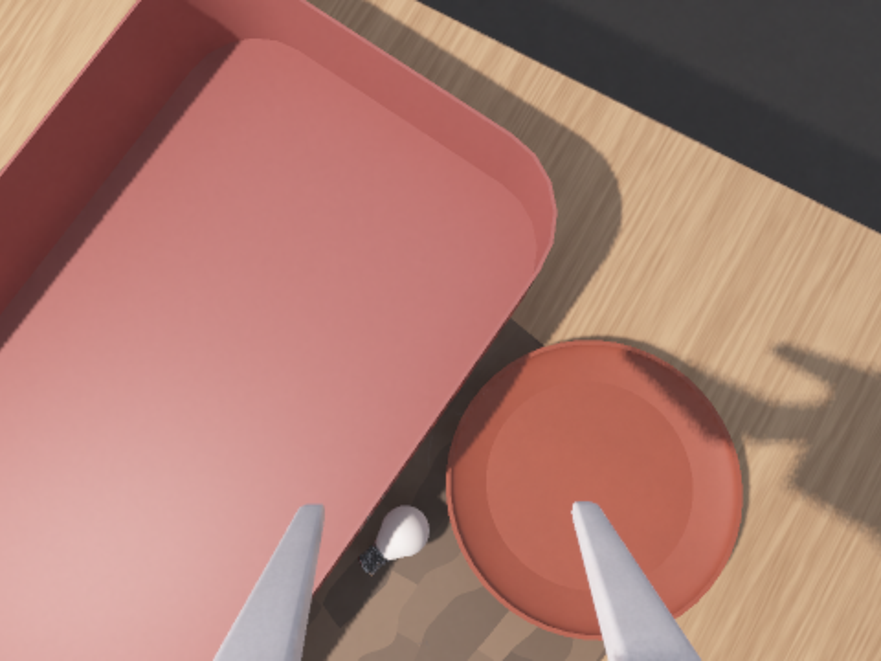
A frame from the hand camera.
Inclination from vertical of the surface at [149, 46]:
0 deg
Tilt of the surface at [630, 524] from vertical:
90 deg
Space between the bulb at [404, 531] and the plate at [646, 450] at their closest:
0.01 m
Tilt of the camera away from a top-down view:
8 deg
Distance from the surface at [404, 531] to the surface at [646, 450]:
0.13 m
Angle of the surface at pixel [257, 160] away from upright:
90 deg
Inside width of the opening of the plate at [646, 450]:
0.14 m
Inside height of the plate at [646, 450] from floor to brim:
0.01 m
